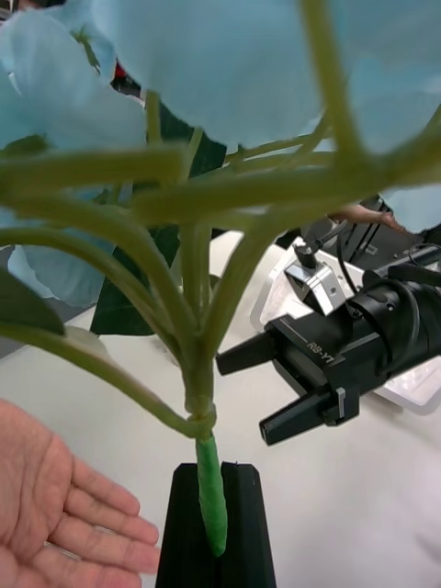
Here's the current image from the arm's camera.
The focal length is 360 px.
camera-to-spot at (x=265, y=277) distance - 90.5 cm.
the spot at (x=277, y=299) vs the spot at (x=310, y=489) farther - The spot at (x=277, y=299).
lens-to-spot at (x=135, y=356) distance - 57.6 cm.
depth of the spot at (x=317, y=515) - 45.3 cm.
